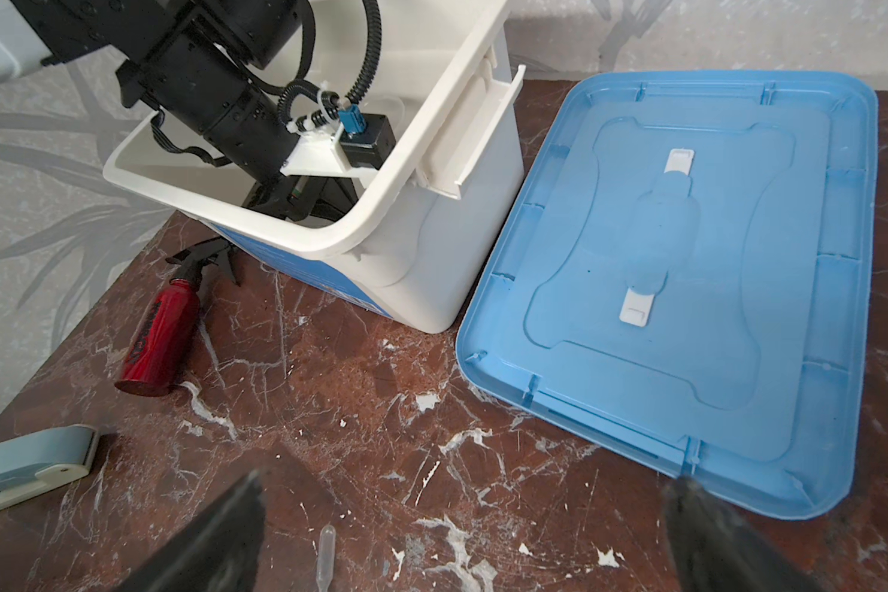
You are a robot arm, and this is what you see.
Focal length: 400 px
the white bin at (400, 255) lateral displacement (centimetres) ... left: 3.4
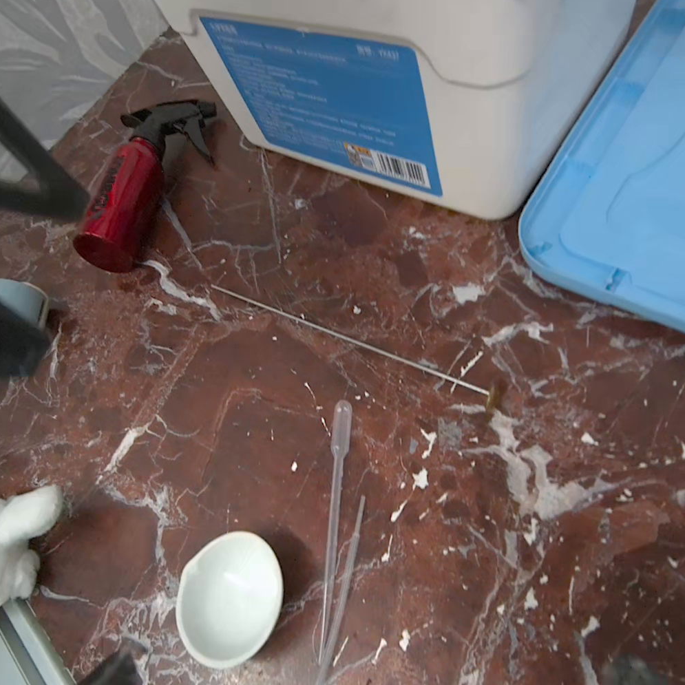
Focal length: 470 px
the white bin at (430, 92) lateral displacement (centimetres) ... right: 4.0
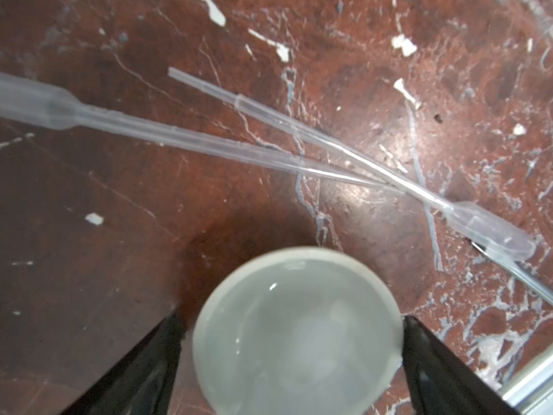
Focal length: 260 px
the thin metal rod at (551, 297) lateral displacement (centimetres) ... right: 11.0
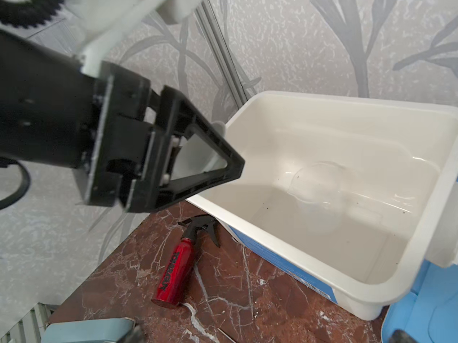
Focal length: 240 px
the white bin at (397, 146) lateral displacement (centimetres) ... right: 19.2
